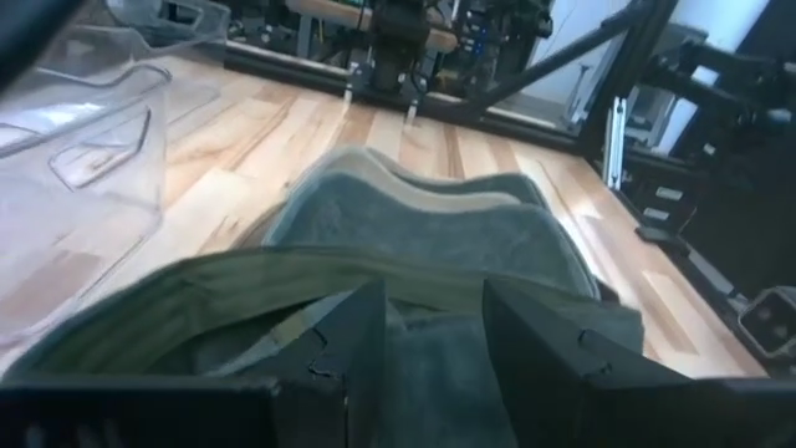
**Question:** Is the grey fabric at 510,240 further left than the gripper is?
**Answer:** no

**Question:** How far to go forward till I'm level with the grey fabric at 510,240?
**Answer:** 14.6 centimetres more.

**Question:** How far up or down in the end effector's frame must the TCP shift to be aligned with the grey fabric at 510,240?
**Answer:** The gripper should go 4.2 centimetres down.

